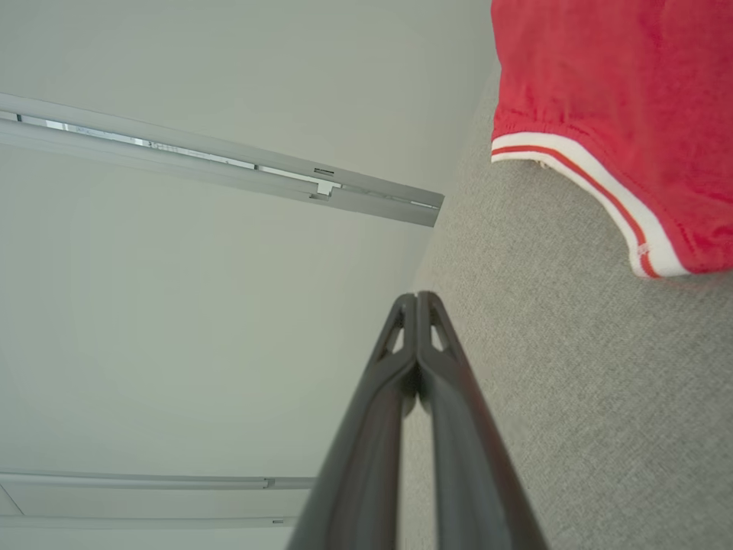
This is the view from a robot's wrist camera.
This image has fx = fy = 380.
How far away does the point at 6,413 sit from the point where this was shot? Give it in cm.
95.6
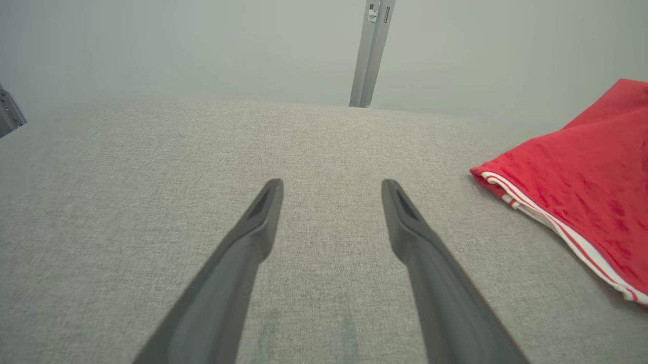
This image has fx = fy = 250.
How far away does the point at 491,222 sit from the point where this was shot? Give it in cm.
22.9
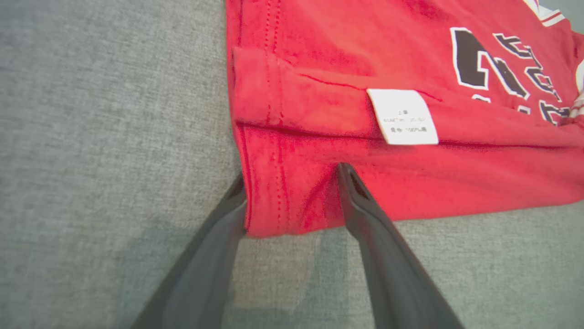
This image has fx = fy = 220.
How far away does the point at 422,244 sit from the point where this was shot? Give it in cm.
10.9
